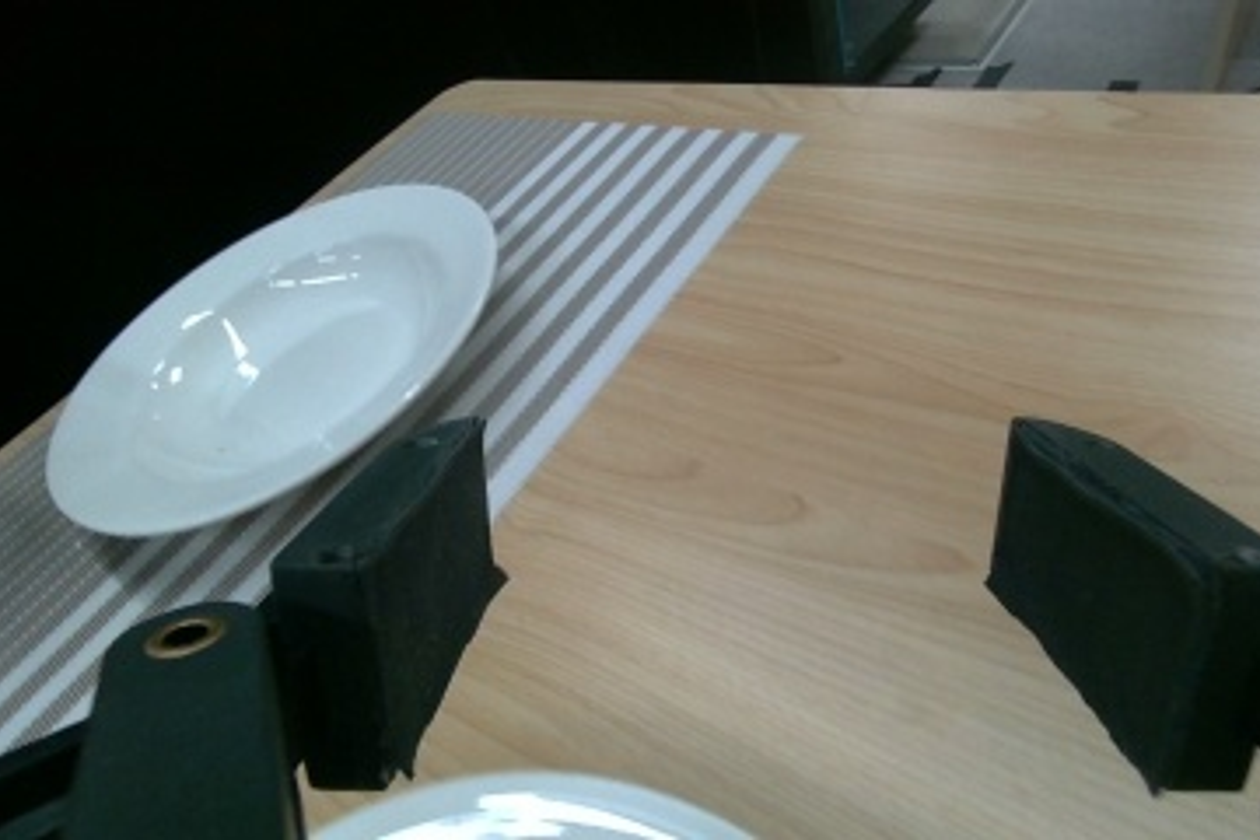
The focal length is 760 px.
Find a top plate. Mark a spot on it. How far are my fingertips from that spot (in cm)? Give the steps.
Where the fingertips would meet: at (741, 463), depth: about 11.2 cm
Top plate: at (292, 341), depth: about 38.1 cm
Forward = object depth - fingertip depth = 38.1 - 11.2 = 26.9 cm
Right of the fingertips: about -20.4 cm
Down from the fingertips: about -4.6 cm
Straight-line distance = sqrt(forward^2 + right^2 + down^2) = sqrt(26.9^2 + (-20.4)^2 + (-4.6)^2) = 34.1 cm
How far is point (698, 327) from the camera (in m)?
0.309
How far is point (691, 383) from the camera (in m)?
0.289
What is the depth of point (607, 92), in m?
0.478
